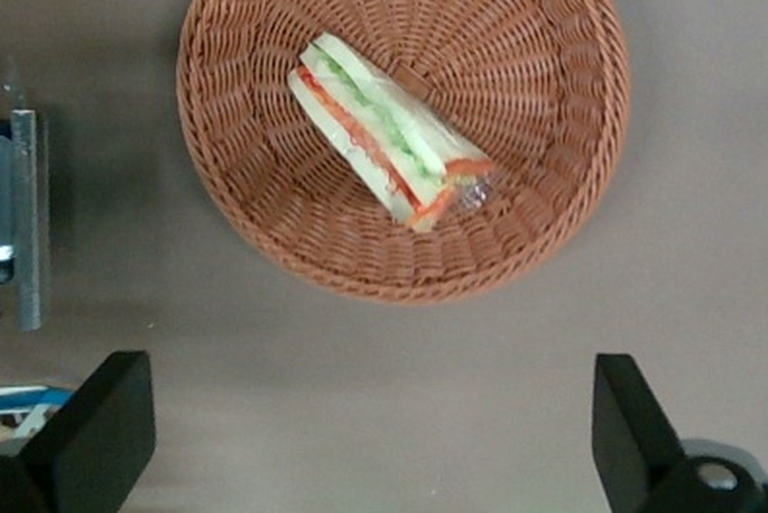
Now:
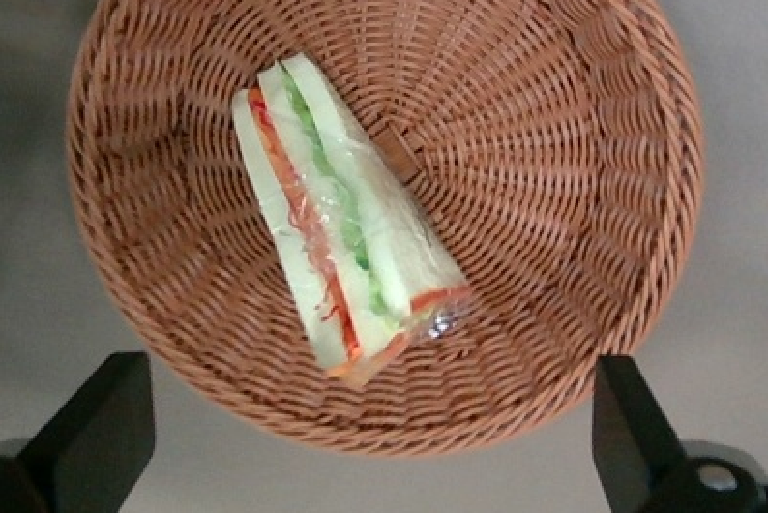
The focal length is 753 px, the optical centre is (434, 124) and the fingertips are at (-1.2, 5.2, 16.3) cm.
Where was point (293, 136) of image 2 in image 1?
[336, 88]
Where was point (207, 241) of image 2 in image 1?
[299, 186]
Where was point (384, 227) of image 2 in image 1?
[414, 125]
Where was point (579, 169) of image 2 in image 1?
[542, 54]
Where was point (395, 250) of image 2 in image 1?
[426, 137]
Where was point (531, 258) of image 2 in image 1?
[529, 128]
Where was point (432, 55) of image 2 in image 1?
[414, 5]
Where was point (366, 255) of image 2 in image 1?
[407, 146]
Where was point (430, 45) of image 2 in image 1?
out of view
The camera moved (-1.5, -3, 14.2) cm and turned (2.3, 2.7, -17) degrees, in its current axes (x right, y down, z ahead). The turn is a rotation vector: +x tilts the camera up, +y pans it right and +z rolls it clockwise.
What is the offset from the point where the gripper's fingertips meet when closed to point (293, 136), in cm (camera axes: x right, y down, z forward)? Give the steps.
Same point in image 1: (336, 88)
Lens distortion: small
With the camera's turn undone = (336, 88) rotated by (-2.3, -2.7, 17) degrees = (311, 85)
Shift in y = 85 - 136 = -51 px
Pixels from centre = 85 - 124 = -39 px
Depth = (focal length × move down - pixels from centre × move ahead) / shift = (753 × (-3) - (-39) × 14.2) / (-51) = (-2259 - (-553.8)) / (-51) = -1705.2 / (-51) = 33.4 cm
Right of the camera = (x - centre x) × depth / focal length = (293 - 434) × 33.4 / 753 = -6.3 cm
Down from the camera = (y - centre y) × depth / focal length = (136 - 124) × 33.4 / 753 = 0.5 cm
From the fingertips = (right, down, depth) - fingertips = (-6.3, 0.5, 33.4) - (-1.2, 5.2, 16.3) = (-5.1, -4.7, 17.1) cm
Between the fingers? no
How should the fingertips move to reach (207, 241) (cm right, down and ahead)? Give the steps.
Same point in image 1: (299, 186)
Lens distortion: small
With the camera's turn undone = (299, 186) rotated by (-2.3, -2.7, 17) degrees = (245, 169)
Shift in y = 169 - 241 = -72 px
Pixels from centre = 169 - 124 = 45 px
Depth = (focal length × move down - pixels from centre × move ahead) / shift = (753 × (-3) - 45 × 14.2) / (-72) = (-2259 - 639) / (-72) = -2898 / (-72) = 40.2 cm
Right of the camera = (x - centre x) × depth / focal length = (207 - 434) × 40.2 / 753 = -12.1 cm
Down from the camera = (y - centre y) × depth / focal length = (241 - 124) × 40.2 / 753 = 6.2 cm
From the fingertips = (right, down, depth) - fingertips = (-12.1, 6.2, 40.2) - (-1.2, 5.2, 16.3) = (-10.9, 1.0, 23.9) cm
Between the fingers? no
